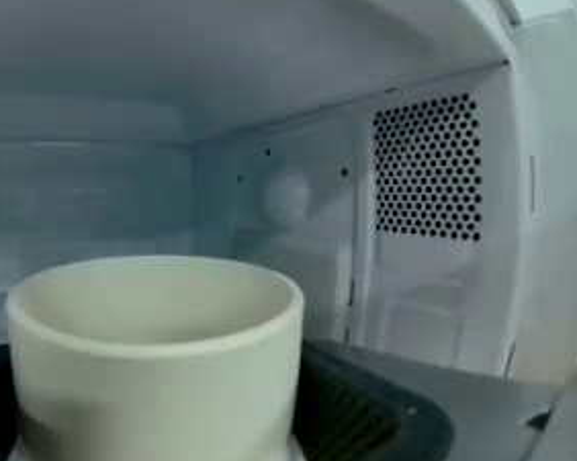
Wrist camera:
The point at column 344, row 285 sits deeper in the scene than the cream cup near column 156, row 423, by 13 cm.
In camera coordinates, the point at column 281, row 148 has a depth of 21 cm.
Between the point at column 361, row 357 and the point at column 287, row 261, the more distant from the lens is the point at column 287, row 261.
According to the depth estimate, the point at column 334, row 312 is 19 cm from the camera.
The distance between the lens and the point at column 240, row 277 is 10 cm.
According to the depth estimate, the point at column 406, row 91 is 15 cm from the camera.
